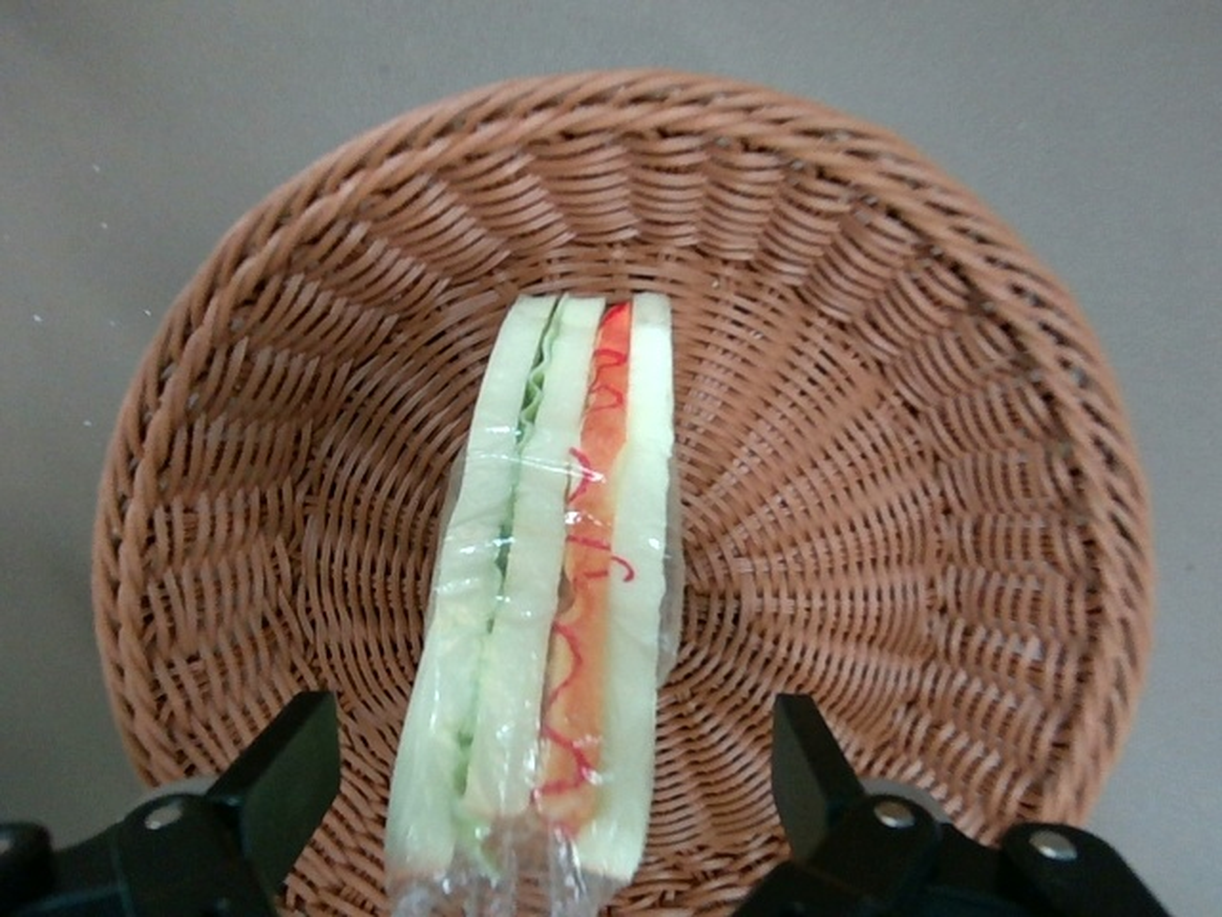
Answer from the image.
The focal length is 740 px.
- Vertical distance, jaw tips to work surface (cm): 9.8
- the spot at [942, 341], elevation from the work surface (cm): 3.7
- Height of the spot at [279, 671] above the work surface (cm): 2.1
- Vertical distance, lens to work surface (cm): 24.9
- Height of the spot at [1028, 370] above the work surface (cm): 5.4
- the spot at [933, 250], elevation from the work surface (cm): 5.1
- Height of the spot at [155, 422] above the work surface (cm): 5.5
